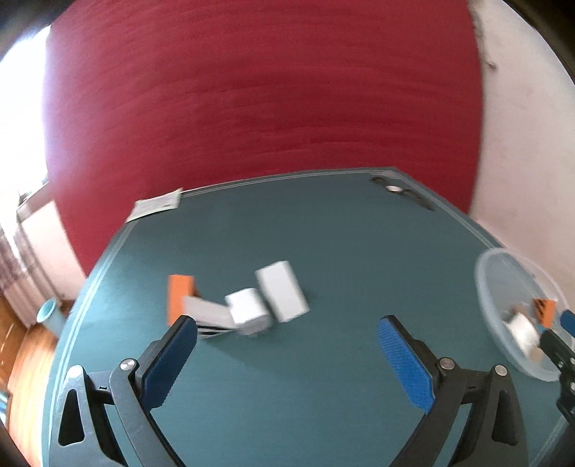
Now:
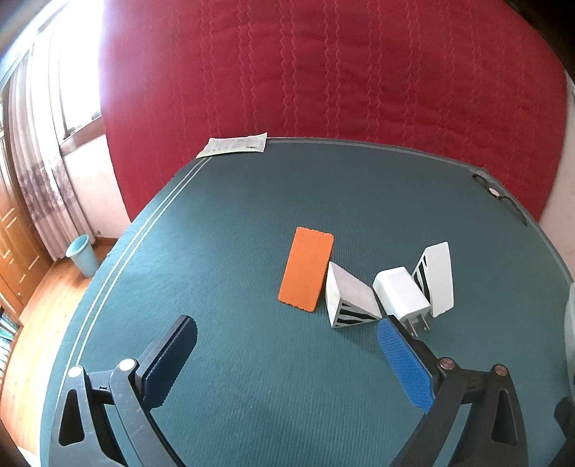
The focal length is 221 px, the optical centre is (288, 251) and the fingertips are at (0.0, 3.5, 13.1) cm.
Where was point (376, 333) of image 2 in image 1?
[234, 339]
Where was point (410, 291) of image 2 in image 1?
[248, 306]
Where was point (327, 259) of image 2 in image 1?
[188, 293]
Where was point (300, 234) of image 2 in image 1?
[172, 280]
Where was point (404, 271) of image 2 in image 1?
[250, 291]
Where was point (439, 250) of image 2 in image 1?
[276, 269]
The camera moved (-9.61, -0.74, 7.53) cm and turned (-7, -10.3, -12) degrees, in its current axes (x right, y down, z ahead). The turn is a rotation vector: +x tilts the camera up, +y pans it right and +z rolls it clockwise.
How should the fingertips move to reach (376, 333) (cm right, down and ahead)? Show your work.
Match in image 1: (234, 339)
Lens distortion: too large to triangulate
Depth by eye ≈ 14.4 cm
Right of the camera ≈ 6.3 cm
Down from the camera ≈ 5.9 cm
Offset = (right, down, depth) − fingertips = (6.3, 5.9, 14.4) − (0.0, 3.5, 13.1) = (6.3, 2.4, 1.3) cm
Is that point where the fingertips would close? no
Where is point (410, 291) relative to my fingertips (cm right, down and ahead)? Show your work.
Match in image 1: (248, 306)
Lens distortion: too large to triangulate
Depth by eye ≈ 14.1 cm
Right of the camera ≈ 8.8 cm
Down from the camera ≈ 2.9 cm
Offset = (right, down, depth) − fingertips = (8.8, 2.9, 14.1) − (0.0, 3.5, 13.1) = (8.8, -0.6, 1.0) cm
Is that point where the fingertips would close? no
